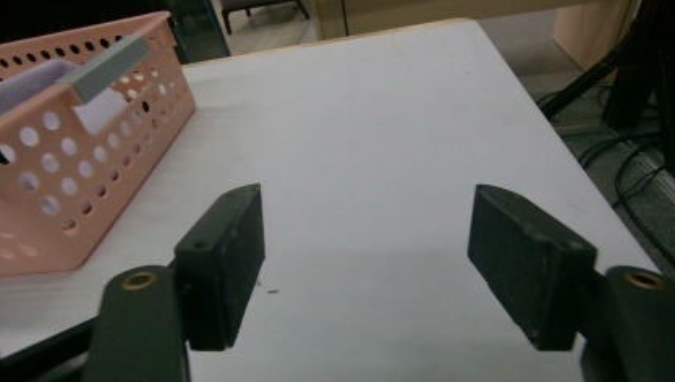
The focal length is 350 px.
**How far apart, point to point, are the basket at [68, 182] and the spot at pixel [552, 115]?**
The distance is about 55.9 inches.

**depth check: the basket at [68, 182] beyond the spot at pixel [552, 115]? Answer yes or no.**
no

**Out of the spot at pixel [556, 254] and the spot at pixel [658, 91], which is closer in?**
The spot at pixel [556, 254].

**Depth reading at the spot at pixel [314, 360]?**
Around 5.5 inches.

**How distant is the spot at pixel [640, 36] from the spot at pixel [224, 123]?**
That's roughly 48.3 inches.

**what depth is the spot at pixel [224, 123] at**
Roughly 11.8 inches.

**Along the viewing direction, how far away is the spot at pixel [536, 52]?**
It's about 70.9 inches away.

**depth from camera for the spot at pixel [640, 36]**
Around 38.6 inches.

